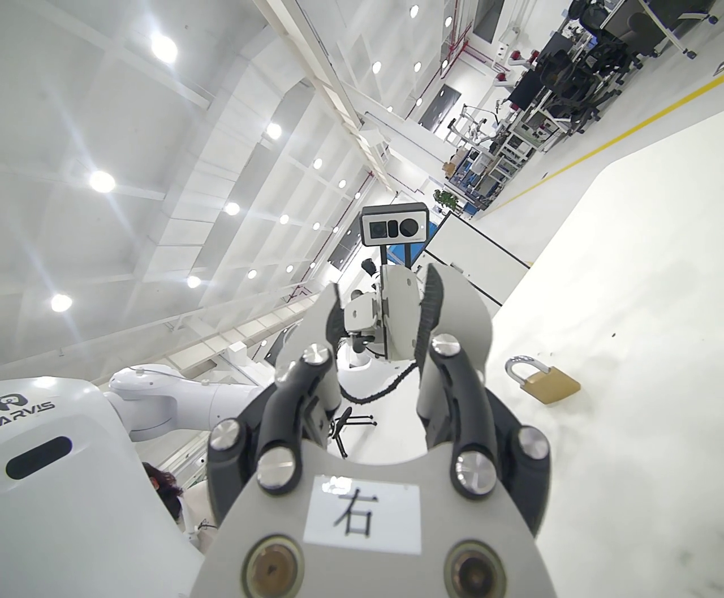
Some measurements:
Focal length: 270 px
pixel (444, 193) depth value: 6.04 meters
white table visible: yep
the brass padlock depth value: 0.26 meters
